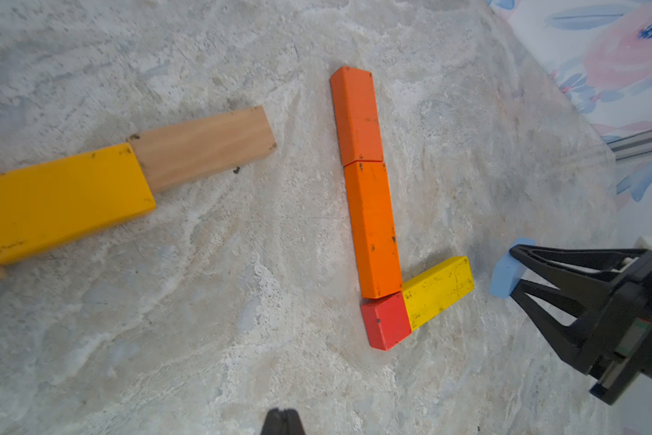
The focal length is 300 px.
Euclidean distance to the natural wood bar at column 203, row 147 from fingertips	12.1 cm
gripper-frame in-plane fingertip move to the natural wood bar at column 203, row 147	4.1 cm to the left / 6.5 cm up
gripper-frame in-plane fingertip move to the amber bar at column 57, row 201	9.0 cm to the left / 5.2 cm up
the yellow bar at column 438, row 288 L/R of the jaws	right
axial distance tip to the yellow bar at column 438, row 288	13.5 cm
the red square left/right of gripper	right
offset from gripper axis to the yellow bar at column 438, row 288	12.3 cm to the right / 4.2 cm down
